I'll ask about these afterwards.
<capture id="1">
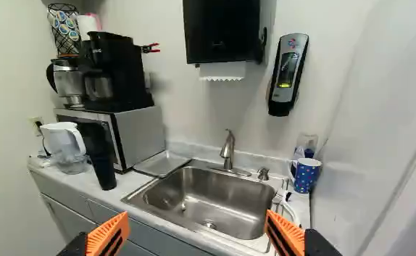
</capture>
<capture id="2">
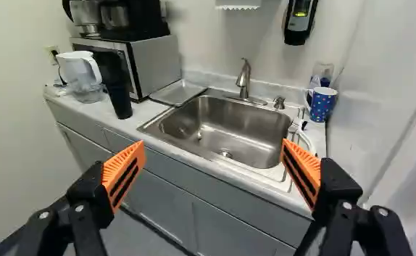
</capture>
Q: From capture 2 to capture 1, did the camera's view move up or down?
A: up
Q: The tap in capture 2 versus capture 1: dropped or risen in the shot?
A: risen
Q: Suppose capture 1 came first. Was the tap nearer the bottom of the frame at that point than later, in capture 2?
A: yes
